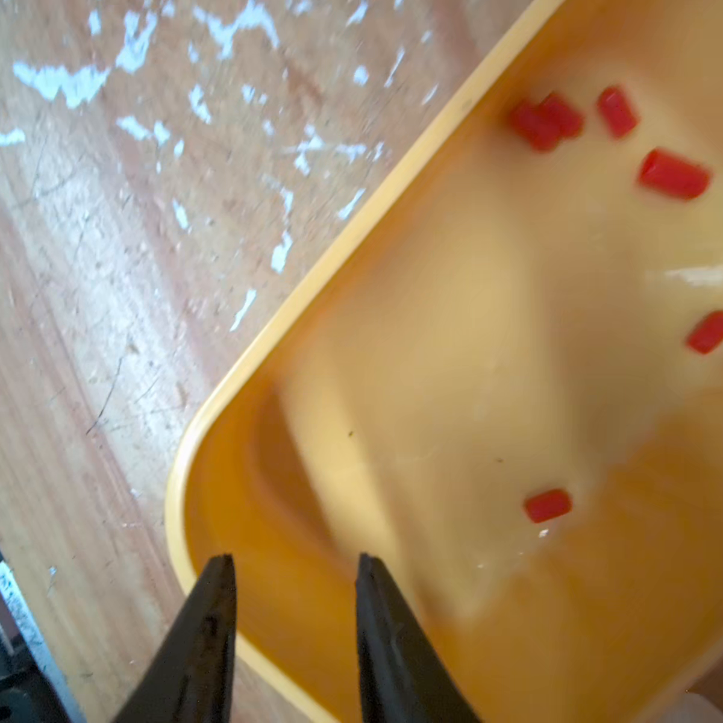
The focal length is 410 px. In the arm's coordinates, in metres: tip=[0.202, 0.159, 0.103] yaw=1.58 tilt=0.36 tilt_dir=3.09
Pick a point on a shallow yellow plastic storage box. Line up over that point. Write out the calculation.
Shallow yellow plastic storage box: at (472, 367)
Going straight down, the gripper lands at: (305, 453)
Gap right in the picture ≈ 0.074 m
Gap up in the picture ≈ 0.037 m
Picture right, in the arm's axes = (cos(yaw), sin(yaw)) = (cos(1.58), sin(1.58)) = (-0.009, 1.000)
Picture up, in the arm's axes = (-sin(yaw), cos(yaw)) = (-1.000, -0.009)
Move = gap right * picture right + gap up * picture up = 0.074 * (-0.009, 1.000) + 0.037 * (-1.000, -0.009) = (-0.038, 0.074) m
New position = tip + move = (0.202, 0.159) + (-0.038, 0.074) = (0.164, 0.233) m
Distance to move = sqrt((-0.038)^2 + 0.074^2) = 0.083 m
Lined up to begin with (within 0.02 m)? 0.083 >= 0.02, so no
